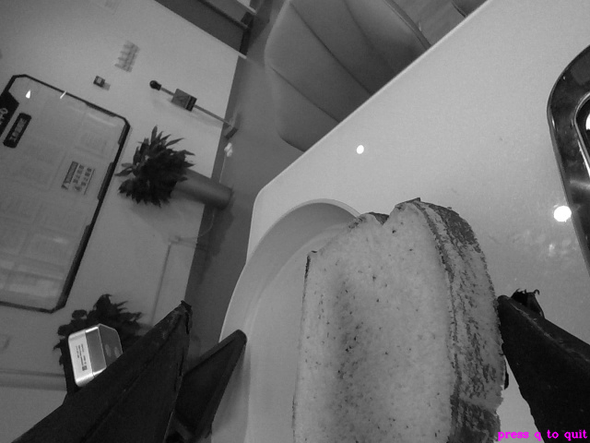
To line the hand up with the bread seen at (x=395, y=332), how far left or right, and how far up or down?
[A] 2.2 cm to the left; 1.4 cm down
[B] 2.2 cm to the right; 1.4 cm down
[B] 2.2 cm to the right; 1.4 cm down
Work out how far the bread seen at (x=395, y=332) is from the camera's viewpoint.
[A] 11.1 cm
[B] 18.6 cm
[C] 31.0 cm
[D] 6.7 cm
[A] 11.1 cm
